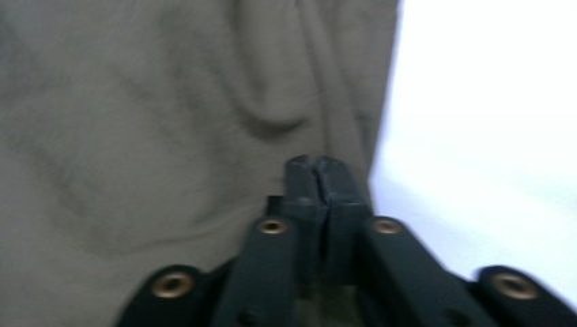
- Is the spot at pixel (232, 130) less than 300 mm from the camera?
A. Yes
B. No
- A
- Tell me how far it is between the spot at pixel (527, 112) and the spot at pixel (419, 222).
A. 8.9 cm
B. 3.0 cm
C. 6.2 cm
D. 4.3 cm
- A
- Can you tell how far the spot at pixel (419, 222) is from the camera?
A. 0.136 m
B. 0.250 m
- A
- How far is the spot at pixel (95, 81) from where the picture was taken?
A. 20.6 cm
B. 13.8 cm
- B
